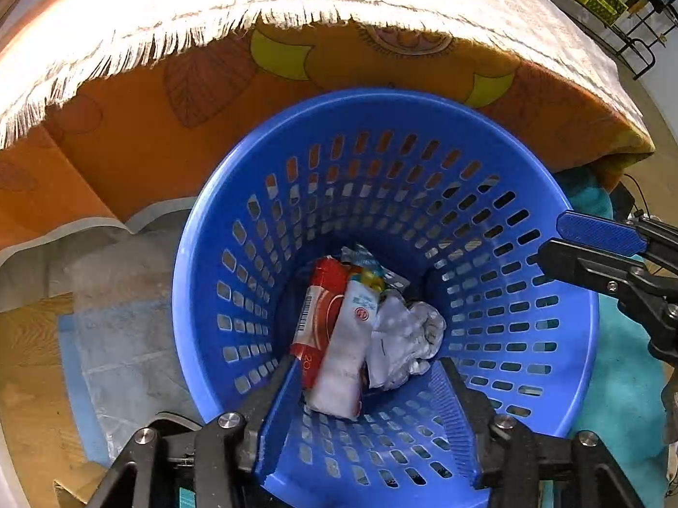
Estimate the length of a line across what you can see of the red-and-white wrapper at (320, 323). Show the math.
Actual span ≈ 3.4 cm
Endpoints: (299, 318), (333, 327)
Apparent span = √((333 - 299)² + (327 - 318)²) = 35 px
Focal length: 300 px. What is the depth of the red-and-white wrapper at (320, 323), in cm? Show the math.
Depth = focal length · actual span / apparent span = 300 · 3.4 / 35 = 29.1 cm
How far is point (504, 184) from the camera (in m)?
0.198
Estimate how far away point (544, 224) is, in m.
0.189
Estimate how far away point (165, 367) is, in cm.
32.3
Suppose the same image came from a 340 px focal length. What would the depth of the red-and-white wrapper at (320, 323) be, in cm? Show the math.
Depth = focal length · actual span / apparent span = 340 · 3.4 / 35 = 33.0 cm
